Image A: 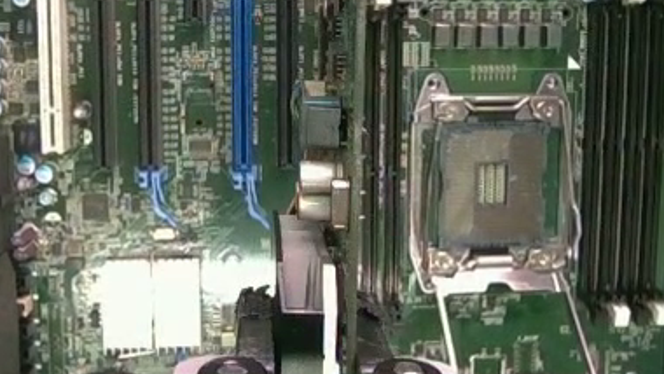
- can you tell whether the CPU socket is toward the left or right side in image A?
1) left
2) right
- 2
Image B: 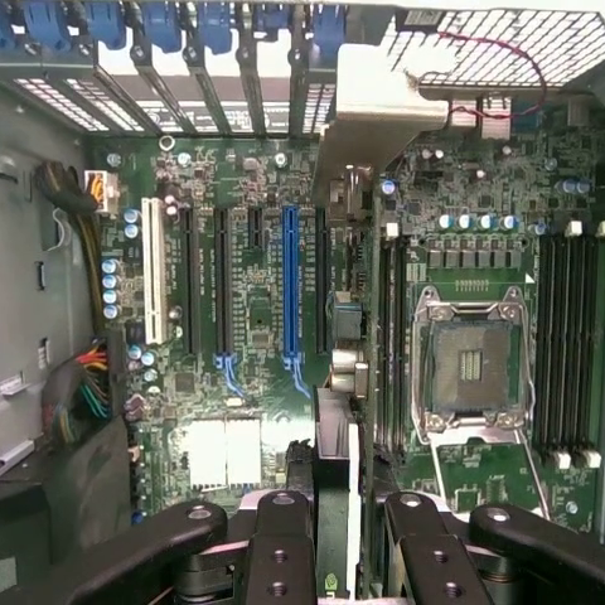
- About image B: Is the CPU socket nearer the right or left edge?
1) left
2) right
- 2
